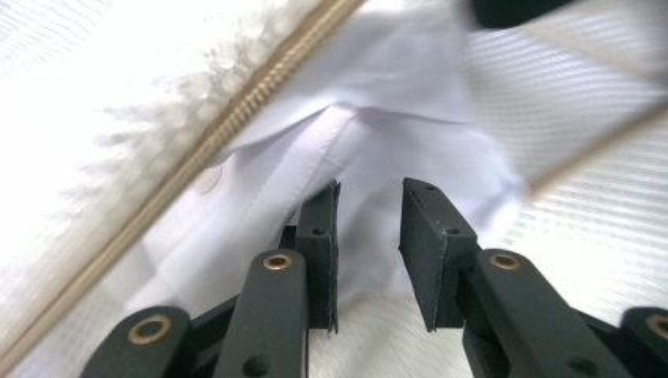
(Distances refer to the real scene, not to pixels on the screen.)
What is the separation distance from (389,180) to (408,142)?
19 mm

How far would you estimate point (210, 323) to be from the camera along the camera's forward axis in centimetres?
6.5

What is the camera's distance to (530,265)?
0.067 meters

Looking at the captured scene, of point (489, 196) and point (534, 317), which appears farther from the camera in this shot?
point (489, 196)

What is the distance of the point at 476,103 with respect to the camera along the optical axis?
0.157 m

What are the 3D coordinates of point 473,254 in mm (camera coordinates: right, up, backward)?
(31, -14, -74)

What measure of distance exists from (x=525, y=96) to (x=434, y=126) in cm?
5.0

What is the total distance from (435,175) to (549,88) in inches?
2.78

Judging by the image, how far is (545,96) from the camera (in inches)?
6.09

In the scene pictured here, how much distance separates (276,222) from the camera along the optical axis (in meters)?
0.101

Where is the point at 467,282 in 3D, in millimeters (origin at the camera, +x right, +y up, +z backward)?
(29, -20, -72)

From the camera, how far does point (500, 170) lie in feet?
0.461

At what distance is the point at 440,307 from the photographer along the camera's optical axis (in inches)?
3.09

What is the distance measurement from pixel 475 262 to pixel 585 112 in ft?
0.408

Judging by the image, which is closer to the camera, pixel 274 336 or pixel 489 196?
pixel 274 336

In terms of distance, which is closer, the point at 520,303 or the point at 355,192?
the point at 520,303

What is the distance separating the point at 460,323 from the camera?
8.0 centimetres
